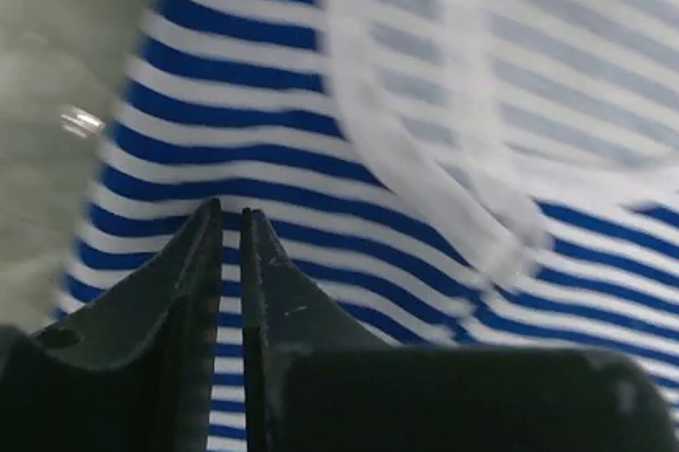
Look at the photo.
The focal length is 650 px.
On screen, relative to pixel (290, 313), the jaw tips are higher.
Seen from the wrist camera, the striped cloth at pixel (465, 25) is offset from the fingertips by 6 centimetres right.
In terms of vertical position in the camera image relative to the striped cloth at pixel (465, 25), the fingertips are further down.
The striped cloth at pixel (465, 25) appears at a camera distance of 15 centimetres.
